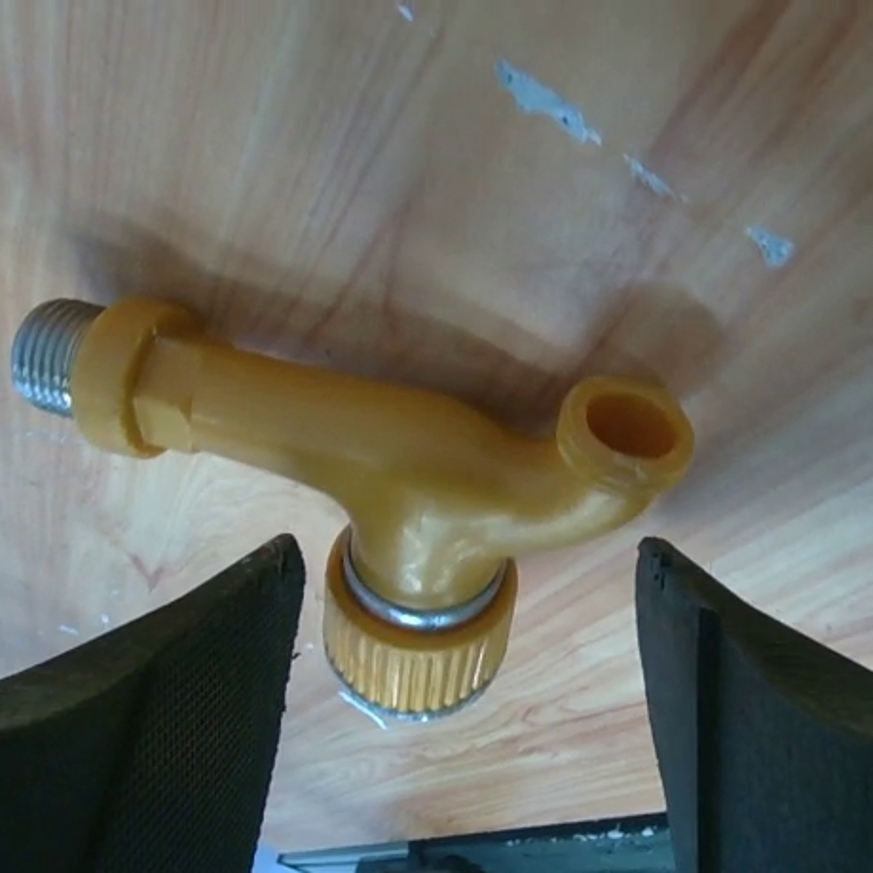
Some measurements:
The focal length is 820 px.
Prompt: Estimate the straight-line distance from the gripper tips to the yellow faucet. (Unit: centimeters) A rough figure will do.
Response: About 3cm.

